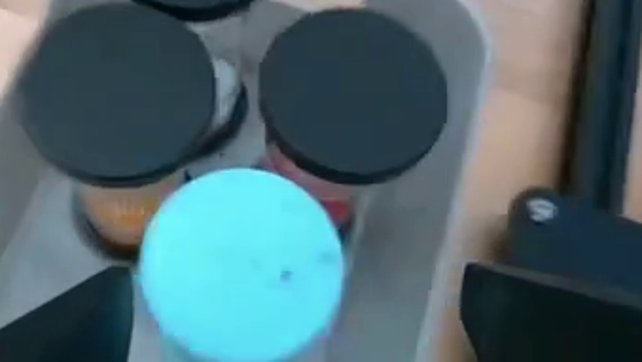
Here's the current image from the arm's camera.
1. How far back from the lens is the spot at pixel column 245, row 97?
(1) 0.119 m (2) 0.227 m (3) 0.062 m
(2)
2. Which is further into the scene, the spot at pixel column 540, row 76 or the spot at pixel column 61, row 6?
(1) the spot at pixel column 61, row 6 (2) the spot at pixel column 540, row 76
(2)
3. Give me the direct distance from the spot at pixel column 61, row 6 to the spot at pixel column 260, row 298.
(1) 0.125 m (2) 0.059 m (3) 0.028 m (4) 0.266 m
(1)
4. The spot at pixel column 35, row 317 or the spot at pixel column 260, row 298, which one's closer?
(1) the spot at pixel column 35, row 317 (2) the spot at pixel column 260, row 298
(1)
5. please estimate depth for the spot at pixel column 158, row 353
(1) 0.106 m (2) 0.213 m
(2)
